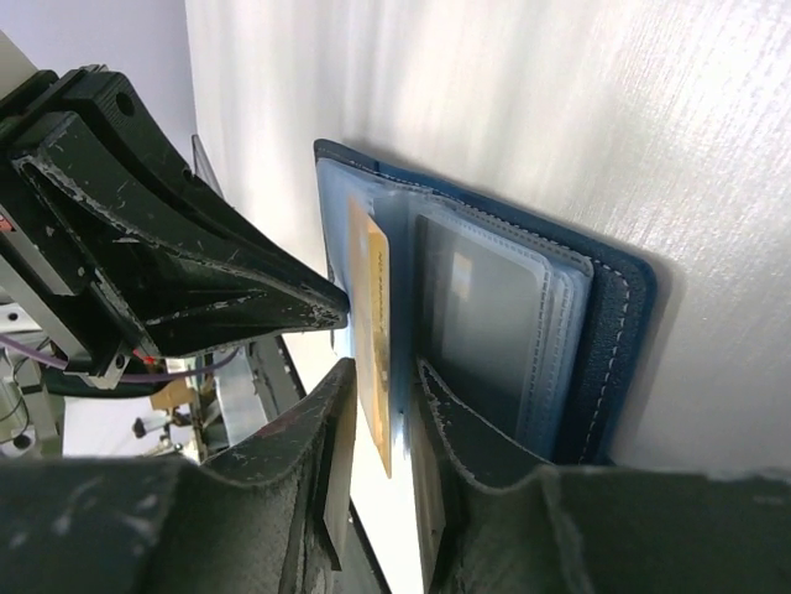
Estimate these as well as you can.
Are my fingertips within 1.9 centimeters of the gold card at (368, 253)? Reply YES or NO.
NO
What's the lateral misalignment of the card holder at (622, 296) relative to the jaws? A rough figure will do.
5 centimeters right
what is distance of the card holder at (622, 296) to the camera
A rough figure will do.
9 centimeters
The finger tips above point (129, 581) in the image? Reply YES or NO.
YES
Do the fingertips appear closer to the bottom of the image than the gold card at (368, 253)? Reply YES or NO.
YES
